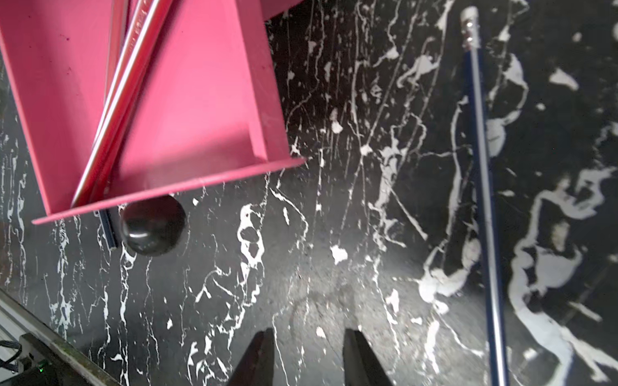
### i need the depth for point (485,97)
13.4 cm

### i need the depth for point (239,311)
21.2 cm

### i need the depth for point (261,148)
8.5 cm

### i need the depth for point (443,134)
14.3 cm

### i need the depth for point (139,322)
27.3 cm

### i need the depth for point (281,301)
19.4 cm

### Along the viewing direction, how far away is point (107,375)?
31.2 cm

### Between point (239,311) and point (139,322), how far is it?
13.3 cm

